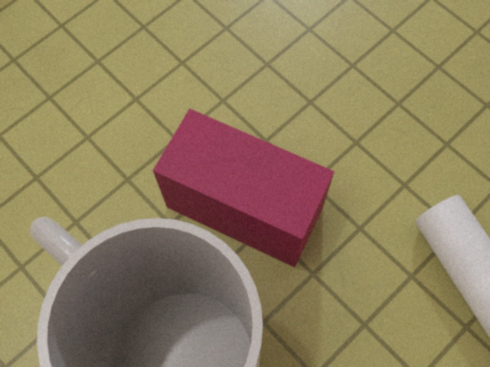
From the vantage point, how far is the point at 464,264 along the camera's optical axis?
11.06 inches

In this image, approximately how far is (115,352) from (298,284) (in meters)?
0.092

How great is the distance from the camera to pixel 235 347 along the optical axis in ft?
0.940

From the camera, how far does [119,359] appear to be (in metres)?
0.285

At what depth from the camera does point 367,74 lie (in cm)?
34.5

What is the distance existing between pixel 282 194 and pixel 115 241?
87 mm

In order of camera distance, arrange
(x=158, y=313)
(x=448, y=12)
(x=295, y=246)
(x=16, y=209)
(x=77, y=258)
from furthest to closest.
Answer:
(x=448, y=12)
(x=16, y=209)
(x=158, y=313)
(x=295, y=246)
(x=77, y=258)

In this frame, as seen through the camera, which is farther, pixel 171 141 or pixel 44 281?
pixel 44 281

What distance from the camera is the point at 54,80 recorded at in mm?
346

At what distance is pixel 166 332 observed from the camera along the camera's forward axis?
0.289 meters

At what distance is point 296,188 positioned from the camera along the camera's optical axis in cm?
26.8

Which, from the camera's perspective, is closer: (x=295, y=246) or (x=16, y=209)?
(x=295, y=246)

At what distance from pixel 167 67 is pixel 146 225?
16.9 cm

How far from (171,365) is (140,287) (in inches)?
1.81

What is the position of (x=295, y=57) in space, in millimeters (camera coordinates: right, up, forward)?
(29, 71, 350)

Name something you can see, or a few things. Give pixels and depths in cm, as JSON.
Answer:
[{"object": "block", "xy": [242, 186], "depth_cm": 26.8}]

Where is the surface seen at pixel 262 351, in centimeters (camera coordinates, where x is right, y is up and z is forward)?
(0.8, -7.9, 29.0)

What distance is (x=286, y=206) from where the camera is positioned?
0.868 ft
